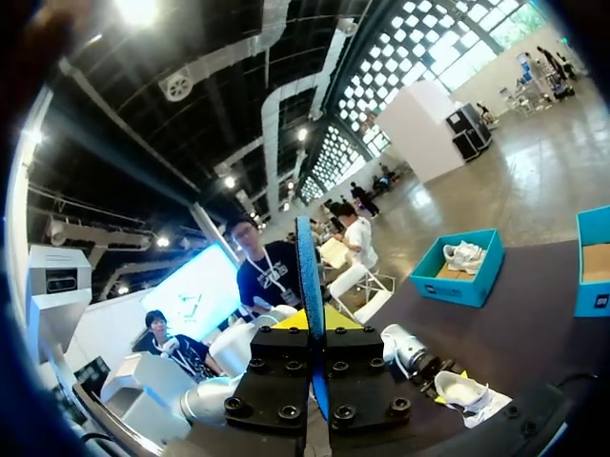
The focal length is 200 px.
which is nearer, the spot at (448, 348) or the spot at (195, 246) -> The spot at (448, 348)
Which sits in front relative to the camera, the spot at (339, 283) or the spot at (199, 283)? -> The spot at (199, 283)
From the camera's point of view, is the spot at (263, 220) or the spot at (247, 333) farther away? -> The spot at (263, 220)
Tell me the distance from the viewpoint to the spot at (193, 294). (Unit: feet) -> 5.0 ft
